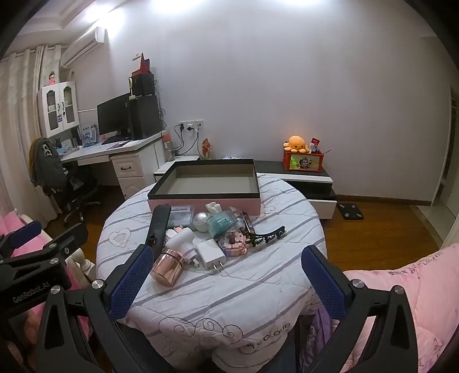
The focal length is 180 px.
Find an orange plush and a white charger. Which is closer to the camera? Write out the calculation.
Orange plush: pixel (297, 144), depth: about 129.2 cm
White charger: pixel (211, 254), depth: about 30.4 cm
Depths: 30.4 < 129.2
Answer: white charger
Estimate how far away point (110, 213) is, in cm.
167.3
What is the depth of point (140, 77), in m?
1.106
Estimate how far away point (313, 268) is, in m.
0.088
